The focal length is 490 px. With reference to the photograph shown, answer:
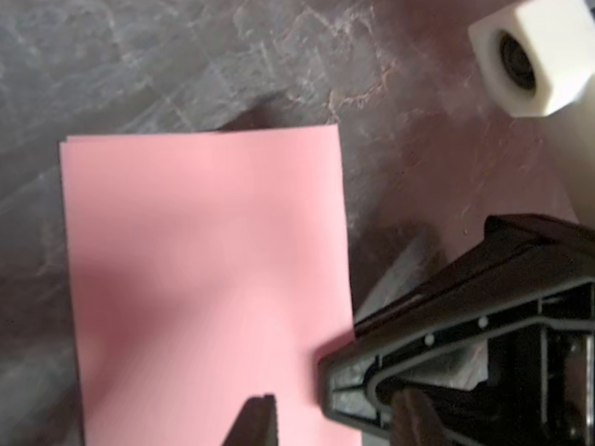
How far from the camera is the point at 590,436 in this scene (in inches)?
5.28

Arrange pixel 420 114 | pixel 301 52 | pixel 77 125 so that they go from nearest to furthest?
pixel 77 125
pixel 301 52
pixel 420 114

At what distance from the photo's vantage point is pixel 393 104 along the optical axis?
185 mm

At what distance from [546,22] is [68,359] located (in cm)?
13.9

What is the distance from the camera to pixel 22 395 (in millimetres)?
107

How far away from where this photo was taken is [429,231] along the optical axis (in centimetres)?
19.5

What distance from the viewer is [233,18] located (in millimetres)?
139

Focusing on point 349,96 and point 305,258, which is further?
point 349,96

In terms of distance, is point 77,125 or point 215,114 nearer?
point 77,125

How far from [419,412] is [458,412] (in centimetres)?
7.2

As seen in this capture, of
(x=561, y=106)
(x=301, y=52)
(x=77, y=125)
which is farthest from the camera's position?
(x=301, y=52)

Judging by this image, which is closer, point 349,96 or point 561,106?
point 561,106

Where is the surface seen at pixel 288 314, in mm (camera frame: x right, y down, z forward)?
(-2, 23, 146)

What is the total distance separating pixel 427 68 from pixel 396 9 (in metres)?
0.03

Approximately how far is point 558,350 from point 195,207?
0.350ft

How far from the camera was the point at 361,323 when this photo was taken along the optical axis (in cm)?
15.8

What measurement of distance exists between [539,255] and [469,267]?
0.069 ft

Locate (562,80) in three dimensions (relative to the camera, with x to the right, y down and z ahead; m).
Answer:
(0.073, -0.036, 0.125)

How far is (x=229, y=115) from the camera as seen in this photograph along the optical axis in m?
0.14

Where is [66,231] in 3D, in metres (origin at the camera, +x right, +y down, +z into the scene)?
(-0.049, 0.001, 0.112)

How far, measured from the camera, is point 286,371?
0.15 metres

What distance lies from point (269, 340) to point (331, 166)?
4.9 cm

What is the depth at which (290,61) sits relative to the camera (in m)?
0.15
